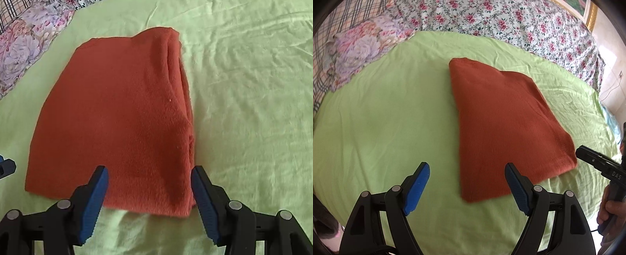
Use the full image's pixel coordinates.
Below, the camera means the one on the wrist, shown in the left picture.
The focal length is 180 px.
Query: From where this photo was taken, how far away is the surface at (68, 119)?
[A] 23.6 cm
[B] 13.9 cm
Result: [A] 23.6 cm
Query: Taking 10 cm as the threshold, is the surface at (88, 128) beyond it from the camera?
[A] Yes
[B] No
Result: [A] Yes
Query: how much behind the surface at (144, 190) is the surface at (223, 45)
[A] 19.3 cm
[B] 12.4 cm
[C] 8.0 cm
Result: [B] 12.4 cm
Query: Find the depth of the surface at (94, 252).
[A] 7.6 cm
[B] 15.8 cm
Result: [B] 15.8 cm
Query: Please report the distance between the lens and the surface at (243, 137).
[A] 27.1 cm
[B] 16.9 cm
Result: [B] 16.9 cm
Query: From this vantage point, how far off is the surface at (294, 100)?
[A] 8.9 cm
[B] 16.3 cm
[C] 29.7 cm
Result: [B] 16.3 cm
